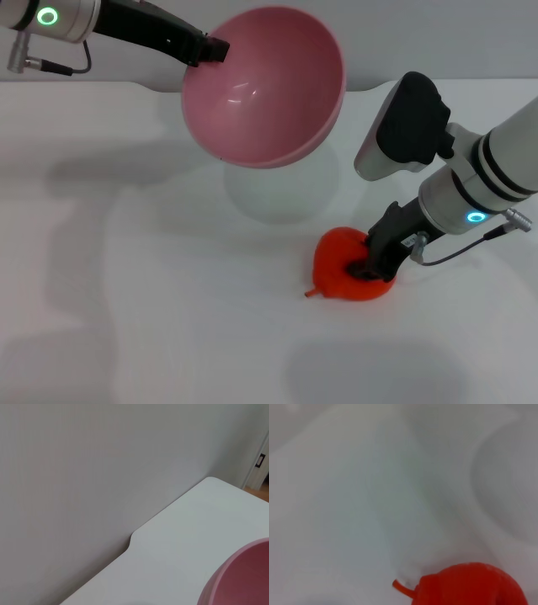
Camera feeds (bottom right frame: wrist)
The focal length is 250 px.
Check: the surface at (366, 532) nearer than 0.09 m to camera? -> nope
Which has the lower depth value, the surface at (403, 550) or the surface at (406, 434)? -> the surface at (403, 550)
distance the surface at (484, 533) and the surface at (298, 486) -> 0.180 m
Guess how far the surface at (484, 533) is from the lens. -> 0.218 m
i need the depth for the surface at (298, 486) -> 0.251 m
